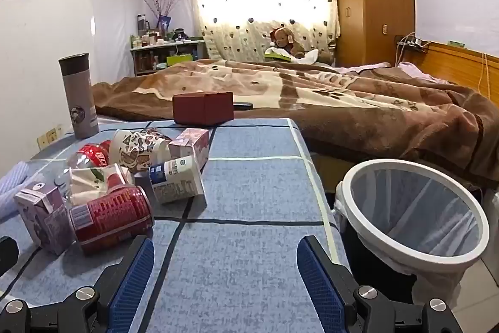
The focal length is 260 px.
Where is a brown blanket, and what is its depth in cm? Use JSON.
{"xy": [383, 112], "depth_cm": 72.6}
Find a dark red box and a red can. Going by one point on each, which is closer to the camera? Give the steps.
Dark red box: pixel (192, 109), depth ≈ 53.3 cm
Red can: pixel (112, 218), depth ≈ 23.6 cm
Depths: 23.6 < 53.3
Closer: red can
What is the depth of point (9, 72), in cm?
95.1
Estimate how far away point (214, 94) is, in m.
0.528
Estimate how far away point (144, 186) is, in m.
0.354
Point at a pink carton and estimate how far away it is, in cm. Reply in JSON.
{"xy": [41, 207], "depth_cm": 21.4}
